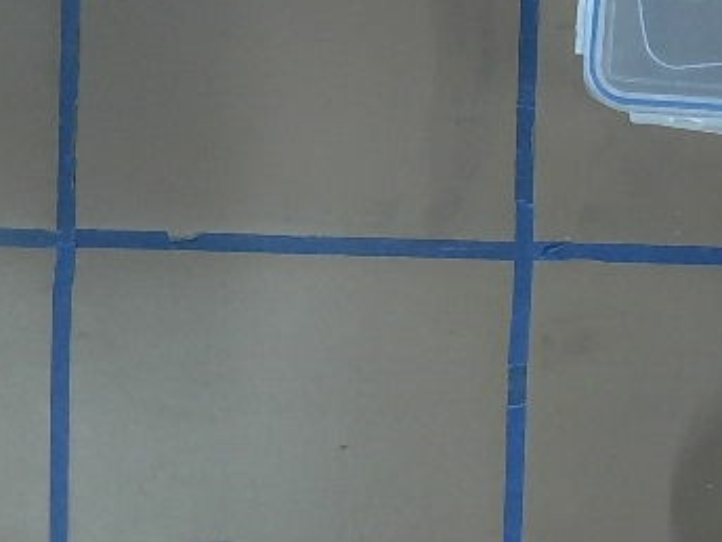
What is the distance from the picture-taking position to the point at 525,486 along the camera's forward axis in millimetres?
533

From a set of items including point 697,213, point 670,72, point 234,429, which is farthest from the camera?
point 234,429

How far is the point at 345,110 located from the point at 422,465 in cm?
19.6

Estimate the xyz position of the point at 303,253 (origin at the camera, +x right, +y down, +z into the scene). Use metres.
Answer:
(-0.031, -0.010, 0.530)

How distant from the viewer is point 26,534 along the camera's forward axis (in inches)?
22.05

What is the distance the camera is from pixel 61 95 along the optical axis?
1.745ft

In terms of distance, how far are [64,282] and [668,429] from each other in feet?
1.099

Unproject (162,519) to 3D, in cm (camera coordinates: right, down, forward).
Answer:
(-10.7, 13.5, 55.2)

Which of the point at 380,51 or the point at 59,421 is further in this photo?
the point at 59,421

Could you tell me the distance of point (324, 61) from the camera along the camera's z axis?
51.8cm

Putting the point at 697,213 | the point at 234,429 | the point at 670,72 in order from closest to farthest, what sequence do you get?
the point at 670,72, the point at 697,213, the point at 234,429

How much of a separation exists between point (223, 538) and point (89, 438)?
91 millimetres

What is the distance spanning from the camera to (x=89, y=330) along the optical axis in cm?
54.4

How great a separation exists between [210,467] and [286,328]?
8.6 centimetres

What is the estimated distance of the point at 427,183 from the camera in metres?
0.520

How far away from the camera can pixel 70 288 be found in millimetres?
542

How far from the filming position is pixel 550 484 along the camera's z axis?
0.532 metres

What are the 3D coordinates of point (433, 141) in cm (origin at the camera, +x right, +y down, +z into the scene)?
(3.8, -6.9, 51.7)

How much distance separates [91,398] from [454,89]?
257 millimetres

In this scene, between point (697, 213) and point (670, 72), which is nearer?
point (670, 72)

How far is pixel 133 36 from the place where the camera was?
1.723ft

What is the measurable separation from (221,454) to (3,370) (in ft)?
0.412
